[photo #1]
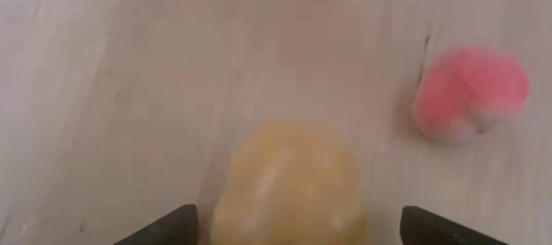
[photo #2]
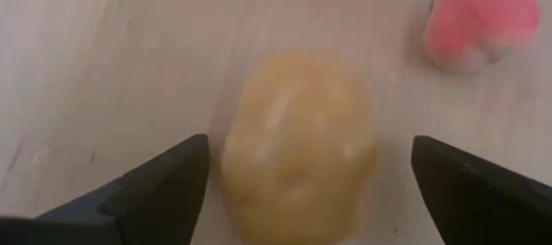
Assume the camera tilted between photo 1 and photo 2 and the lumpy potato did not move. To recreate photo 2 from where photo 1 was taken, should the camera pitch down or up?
down
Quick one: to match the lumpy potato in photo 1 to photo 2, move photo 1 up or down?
up
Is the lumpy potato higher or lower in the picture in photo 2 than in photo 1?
higher
